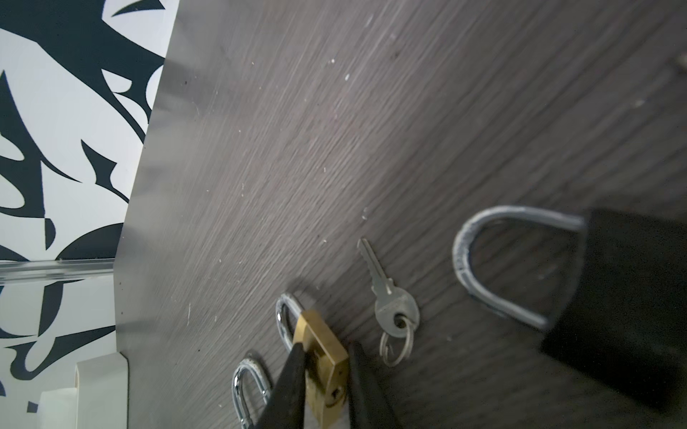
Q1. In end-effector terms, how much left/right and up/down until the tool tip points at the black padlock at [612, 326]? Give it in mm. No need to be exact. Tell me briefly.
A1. 54 millimetres right and 50 millimetres up.

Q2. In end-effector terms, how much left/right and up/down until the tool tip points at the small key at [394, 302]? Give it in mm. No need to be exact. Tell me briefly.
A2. 25 millimetres right and 23 millimetres up.

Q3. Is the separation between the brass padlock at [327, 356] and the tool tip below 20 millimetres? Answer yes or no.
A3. yes

